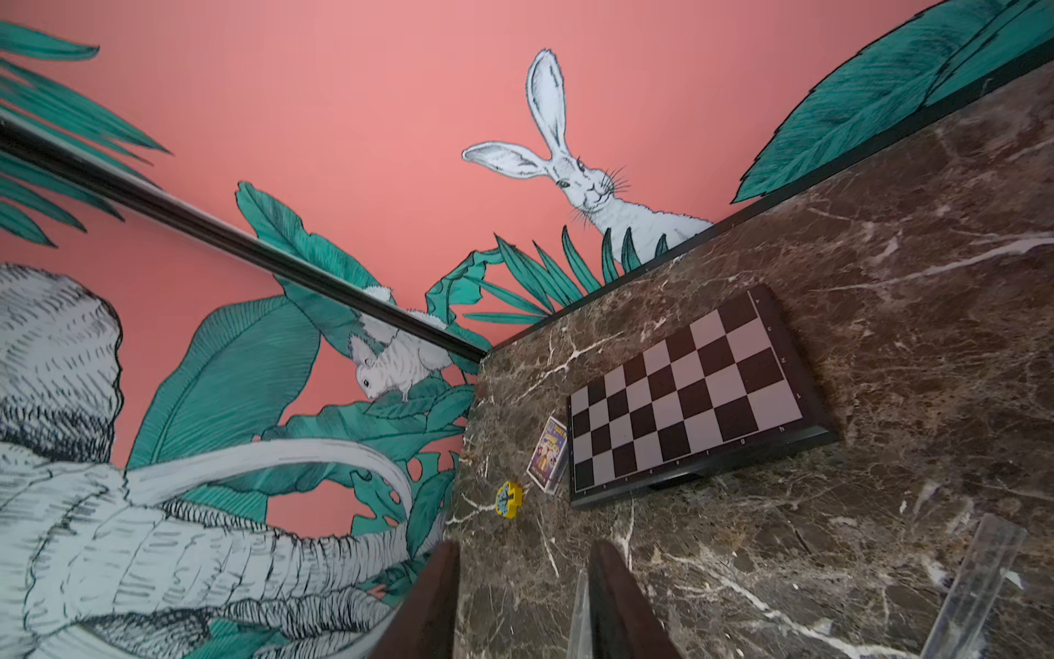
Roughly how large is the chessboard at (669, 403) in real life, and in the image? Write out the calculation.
Physical size: about 27.1 cm
Edges: (570, 435), (803, 361)
Apparent size = sqrt((803 - 570)^2 + (435 - 361)^2) = 244 px
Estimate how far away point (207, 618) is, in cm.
56.0
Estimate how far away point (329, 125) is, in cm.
49.2
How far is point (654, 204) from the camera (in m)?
0.494
